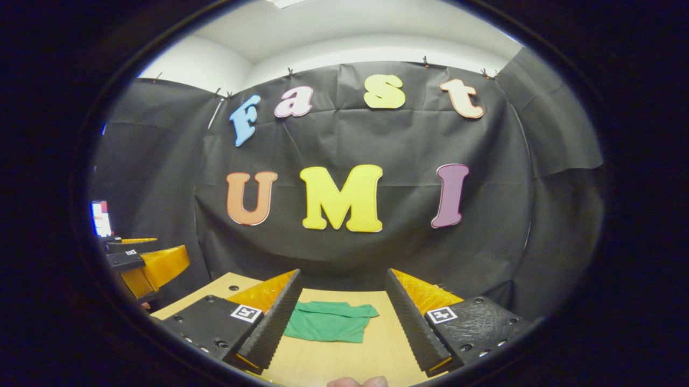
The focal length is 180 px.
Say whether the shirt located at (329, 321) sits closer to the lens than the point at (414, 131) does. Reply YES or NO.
YES
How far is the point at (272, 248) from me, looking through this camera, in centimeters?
It's about 75.2cm away.
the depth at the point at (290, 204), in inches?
Looks like 29.7in.
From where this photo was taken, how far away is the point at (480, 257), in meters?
It's roughly 0.578m from the lens.
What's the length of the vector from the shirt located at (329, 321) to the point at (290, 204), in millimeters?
579mm
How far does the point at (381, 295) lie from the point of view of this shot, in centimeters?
I'd estimate 66.3cm.
